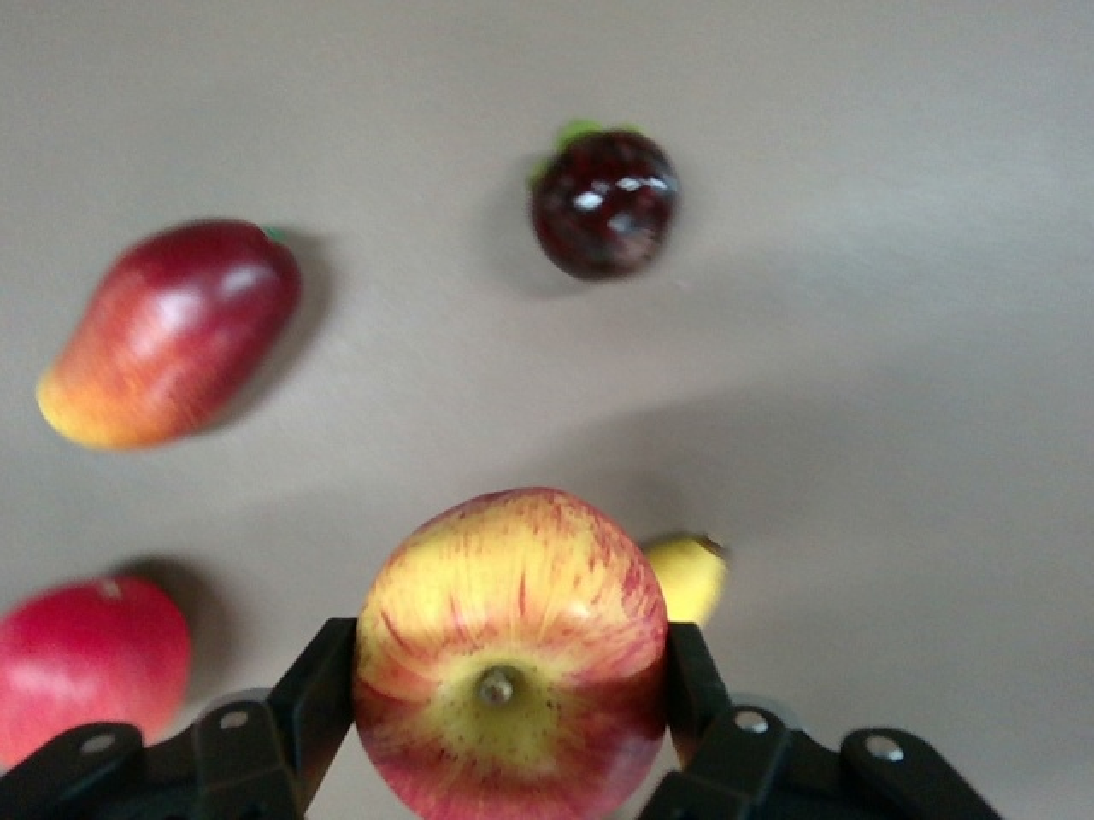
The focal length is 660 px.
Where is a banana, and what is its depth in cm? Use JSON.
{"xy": [689, 562], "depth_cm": 29.3}
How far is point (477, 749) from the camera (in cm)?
13.2
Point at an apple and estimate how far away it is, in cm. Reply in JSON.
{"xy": [515, 624], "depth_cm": 12.9}
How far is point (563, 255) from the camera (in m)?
0.267
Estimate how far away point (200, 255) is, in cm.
25.4
